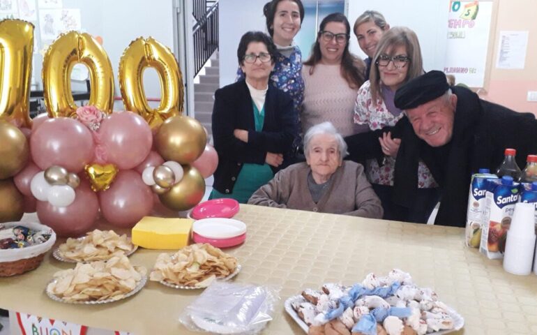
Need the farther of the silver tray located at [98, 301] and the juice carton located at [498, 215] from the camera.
the juice carton
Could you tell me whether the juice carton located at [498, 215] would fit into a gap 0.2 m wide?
yes
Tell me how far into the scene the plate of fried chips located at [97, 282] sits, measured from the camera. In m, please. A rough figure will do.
~1.8 m
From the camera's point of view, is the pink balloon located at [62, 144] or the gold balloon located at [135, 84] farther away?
the gold balloon
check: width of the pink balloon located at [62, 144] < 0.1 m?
no
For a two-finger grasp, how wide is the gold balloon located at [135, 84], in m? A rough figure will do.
~0.2 m
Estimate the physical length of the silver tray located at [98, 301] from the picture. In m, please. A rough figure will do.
~0.3 m
